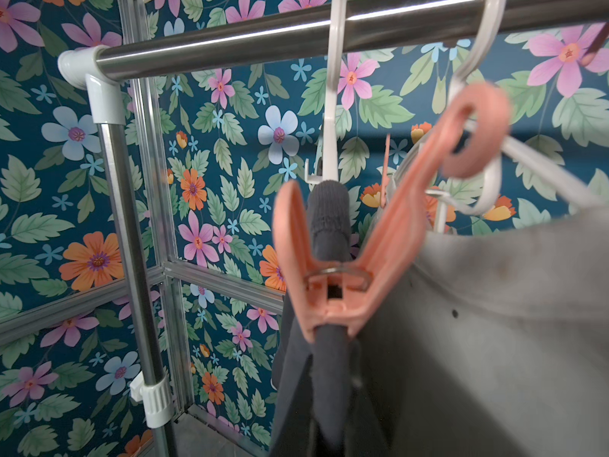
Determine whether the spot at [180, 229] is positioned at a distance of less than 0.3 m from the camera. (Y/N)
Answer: N
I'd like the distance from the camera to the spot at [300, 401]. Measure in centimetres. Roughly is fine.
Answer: 7 cm
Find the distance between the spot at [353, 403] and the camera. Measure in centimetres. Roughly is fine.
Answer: 6 cm
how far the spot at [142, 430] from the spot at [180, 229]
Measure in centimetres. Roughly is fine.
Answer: 51 cm
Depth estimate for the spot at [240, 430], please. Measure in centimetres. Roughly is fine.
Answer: 69 cm
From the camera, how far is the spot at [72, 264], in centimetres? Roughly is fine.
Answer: 53 cm
